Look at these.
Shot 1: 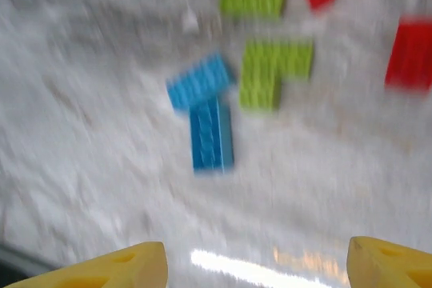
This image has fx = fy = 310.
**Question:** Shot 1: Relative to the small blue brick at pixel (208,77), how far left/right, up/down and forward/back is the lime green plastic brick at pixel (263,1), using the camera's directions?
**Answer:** Right by 5.1 centimetres, up by 6.9 centimetres, back by 0.4 centimetres

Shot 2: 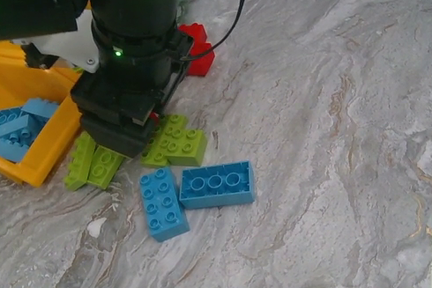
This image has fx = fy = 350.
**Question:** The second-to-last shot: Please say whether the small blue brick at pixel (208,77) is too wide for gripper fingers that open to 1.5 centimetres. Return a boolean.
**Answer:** True

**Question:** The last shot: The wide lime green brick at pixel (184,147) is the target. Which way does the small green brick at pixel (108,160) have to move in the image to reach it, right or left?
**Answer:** Right

